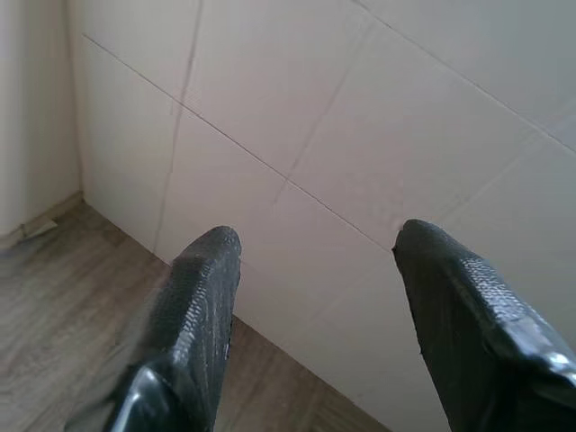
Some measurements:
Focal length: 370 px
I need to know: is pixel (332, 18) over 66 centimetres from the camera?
no

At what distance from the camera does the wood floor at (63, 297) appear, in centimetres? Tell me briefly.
Relative to the camera, the wood floor at (63, 297) sits at a depth of 77.2 centimetres.

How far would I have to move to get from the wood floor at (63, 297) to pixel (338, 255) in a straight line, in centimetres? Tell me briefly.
The 3D distance between the wood floor at (63, 297) and pixel (338, 255) comes to 60.2 centimetres.

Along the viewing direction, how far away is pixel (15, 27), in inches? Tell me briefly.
Relative to the camera, pixel (15, 27) sits at a depth of 19.6 inches.

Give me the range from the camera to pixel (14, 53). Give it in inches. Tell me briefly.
The camera sees pixel (14, 53) at a depth of 20.4 inches.

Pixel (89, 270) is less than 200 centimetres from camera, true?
yes

